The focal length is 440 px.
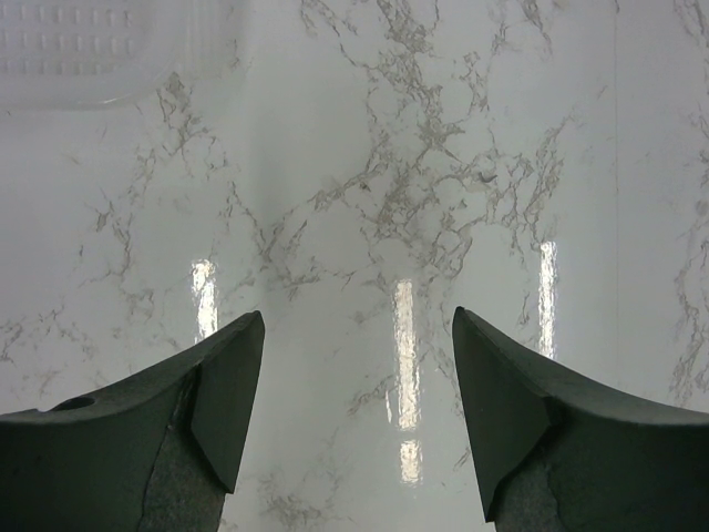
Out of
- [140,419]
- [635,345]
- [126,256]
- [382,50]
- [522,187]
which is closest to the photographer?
[140,419]

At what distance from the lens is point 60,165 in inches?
10.24

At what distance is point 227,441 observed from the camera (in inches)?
4.32

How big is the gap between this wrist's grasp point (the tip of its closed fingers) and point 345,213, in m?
0.16

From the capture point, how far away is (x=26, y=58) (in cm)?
25.3

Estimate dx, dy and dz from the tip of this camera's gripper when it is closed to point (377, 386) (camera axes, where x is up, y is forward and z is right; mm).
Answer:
(-64, 154, 13)

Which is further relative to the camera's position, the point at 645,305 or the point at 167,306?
the point at 645,305

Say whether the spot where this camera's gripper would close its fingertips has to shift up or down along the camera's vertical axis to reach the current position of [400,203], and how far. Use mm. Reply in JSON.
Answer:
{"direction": "up", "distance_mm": 63}

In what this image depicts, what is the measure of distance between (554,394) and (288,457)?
0.830 ft

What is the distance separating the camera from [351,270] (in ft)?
0.97

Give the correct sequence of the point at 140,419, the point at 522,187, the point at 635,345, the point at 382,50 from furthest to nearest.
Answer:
the point at 635,345
the point at 522,187
the point at 382,50
the point at 140,419

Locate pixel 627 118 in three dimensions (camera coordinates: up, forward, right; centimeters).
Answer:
(11.7, 33.5, 20.8)

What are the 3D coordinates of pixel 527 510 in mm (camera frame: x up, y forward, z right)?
(-48, 84, 33)

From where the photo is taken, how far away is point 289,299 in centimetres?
29.0

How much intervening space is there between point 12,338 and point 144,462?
25.9cm

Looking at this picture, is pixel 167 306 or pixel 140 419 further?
pixel 167 306

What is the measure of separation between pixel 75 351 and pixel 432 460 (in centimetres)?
24.9

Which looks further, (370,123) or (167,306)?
(370,123)

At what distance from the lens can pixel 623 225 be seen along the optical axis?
33.7cm

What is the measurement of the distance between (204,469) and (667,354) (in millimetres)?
383

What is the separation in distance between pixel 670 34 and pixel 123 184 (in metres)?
0.42

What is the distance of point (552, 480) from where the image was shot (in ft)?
0.24

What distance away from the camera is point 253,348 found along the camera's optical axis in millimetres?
136

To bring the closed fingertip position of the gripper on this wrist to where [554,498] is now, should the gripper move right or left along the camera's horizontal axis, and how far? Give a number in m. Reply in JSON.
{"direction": "right", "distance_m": 0.034}

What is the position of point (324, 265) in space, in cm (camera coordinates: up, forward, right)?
(0.2, 29.3, -2.5)

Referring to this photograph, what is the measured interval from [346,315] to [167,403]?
0.22 meters

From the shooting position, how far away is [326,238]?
0.29m
